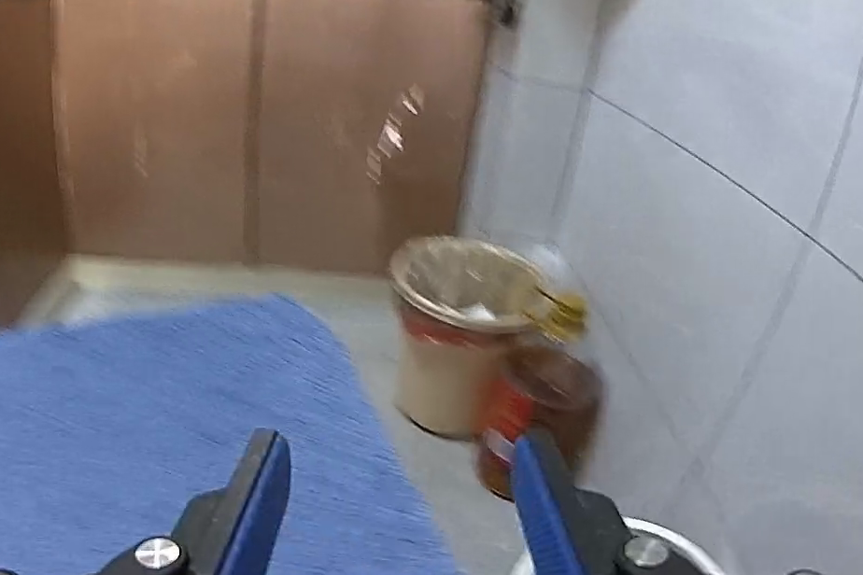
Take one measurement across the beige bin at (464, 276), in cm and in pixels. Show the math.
Real size ≈ 36.3 cm
Edge pixels: (465, 239), (465, 437)
Size in pixels = 437 - 239 = 198 px
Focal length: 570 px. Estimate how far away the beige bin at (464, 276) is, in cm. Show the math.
Depth = focal length × real size / size in pixels = 570 × 36.3 / 198 = 104.5 cm
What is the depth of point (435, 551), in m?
0.292
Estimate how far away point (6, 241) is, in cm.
89.2
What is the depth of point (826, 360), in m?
0.406
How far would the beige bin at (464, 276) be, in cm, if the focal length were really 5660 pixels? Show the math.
Depth = focal length × real size / size in pixels = 5660 × 36.3 / 198 = 1037.7 cm
